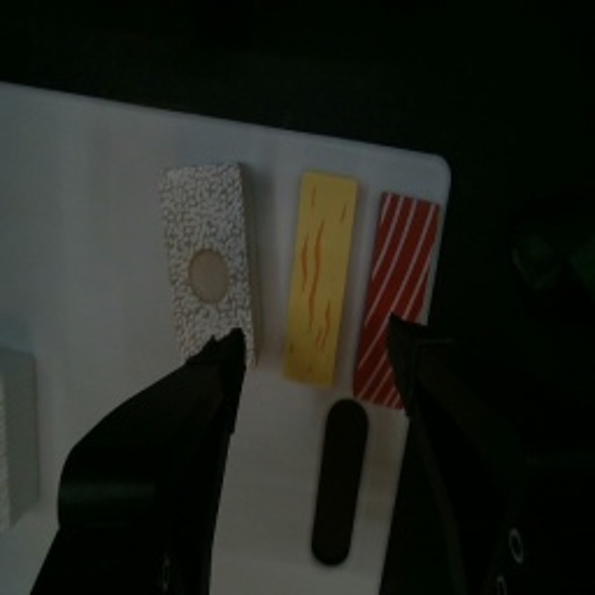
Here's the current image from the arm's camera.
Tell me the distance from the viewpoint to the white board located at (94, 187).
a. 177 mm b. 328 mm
a.
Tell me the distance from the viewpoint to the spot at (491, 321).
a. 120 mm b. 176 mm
b.
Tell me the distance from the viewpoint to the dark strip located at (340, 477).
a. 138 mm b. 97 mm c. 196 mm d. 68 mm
c.
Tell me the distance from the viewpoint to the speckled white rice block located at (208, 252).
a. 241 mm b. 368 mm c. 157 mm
c.
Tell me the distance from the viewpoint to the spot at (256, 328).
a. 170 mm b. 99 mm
a.
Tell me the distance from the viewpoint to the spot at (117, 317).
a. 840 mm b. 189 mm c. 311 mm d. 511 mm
b.
